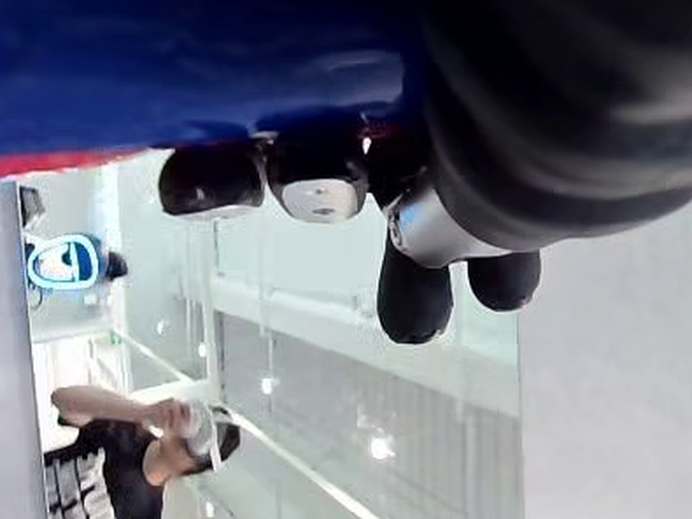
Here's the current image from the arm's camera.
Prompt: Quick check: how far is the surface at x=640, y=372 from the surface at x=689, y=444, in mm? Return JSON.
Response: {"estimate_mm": 252}

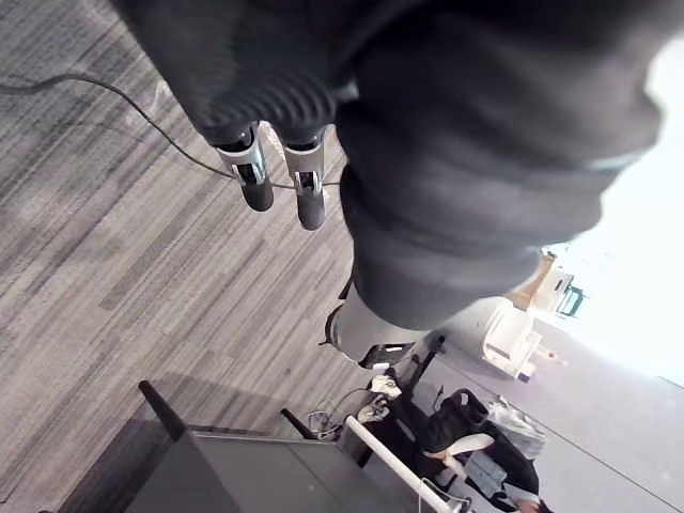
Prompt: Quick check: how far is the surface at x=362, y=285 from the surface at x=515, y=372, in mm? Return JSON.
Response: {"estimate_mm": 2308}

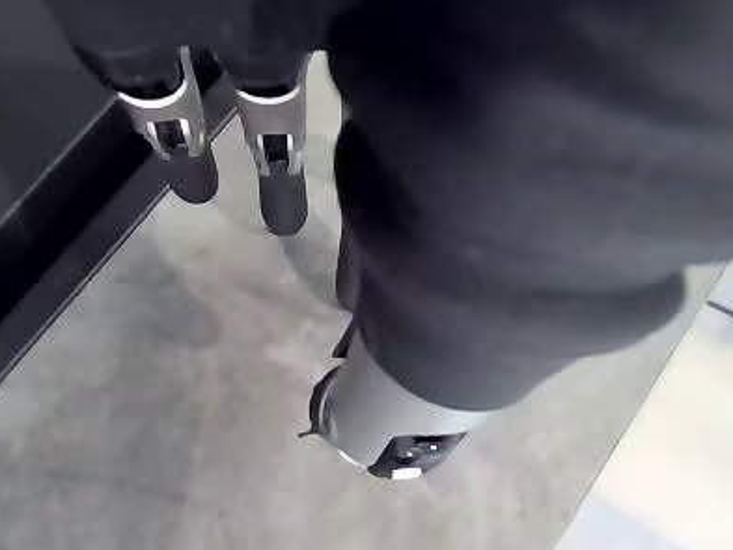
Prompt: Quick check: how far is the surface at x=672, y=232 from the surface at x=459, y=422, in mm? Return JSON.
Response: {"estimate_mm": 42}

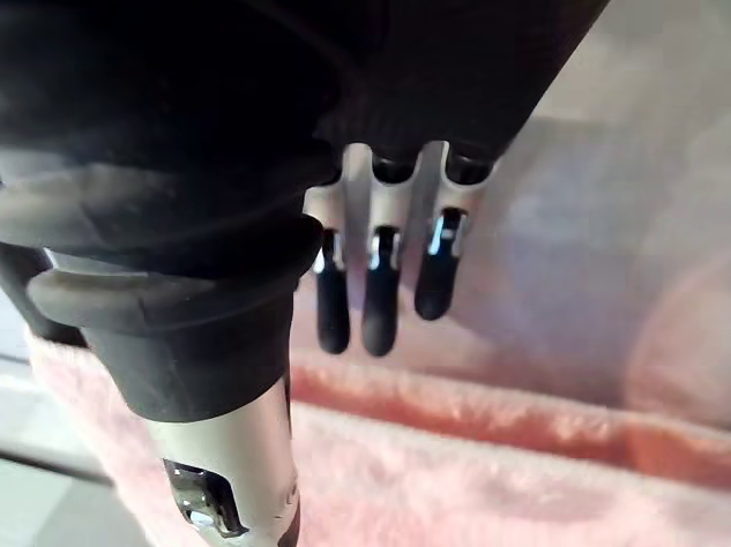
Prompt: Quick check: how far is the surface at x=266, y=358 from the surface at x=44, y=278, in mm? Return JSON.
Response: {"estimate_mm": 39}

